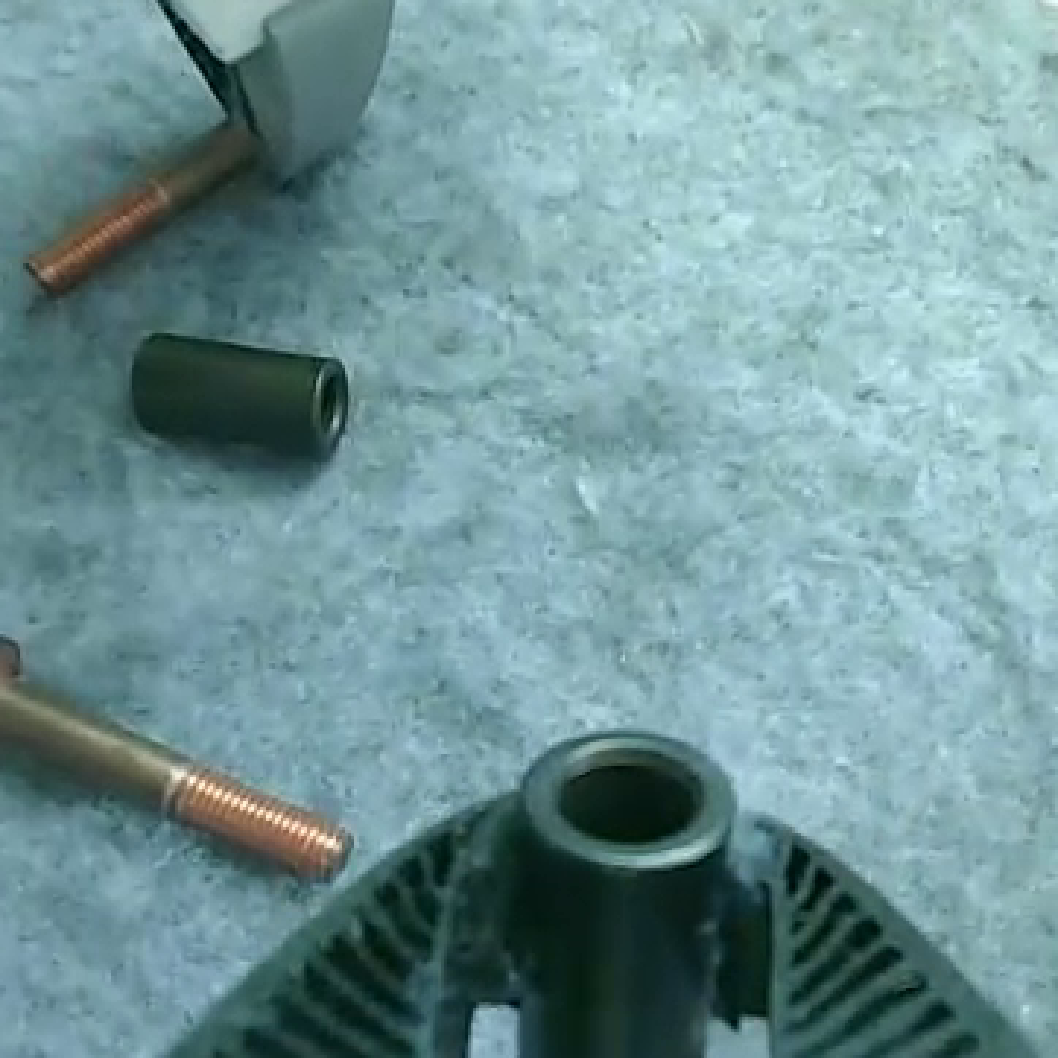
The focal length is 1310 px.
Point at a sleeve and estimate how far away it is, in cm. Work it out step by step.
Location: (618, 913)
Edge pixels: (504, 936), (729, 936)
Size in pixels = 729 - 504 = 225 px
Real size ≈ 2.0 cm
Distance = focal length × real size / size in pixels = 1310 × 2.0 / 225 = 11.6 cm
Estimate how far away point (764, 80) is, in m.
0.286
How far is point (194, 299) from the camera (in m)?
0.256
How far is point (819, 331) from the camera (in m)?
0.262
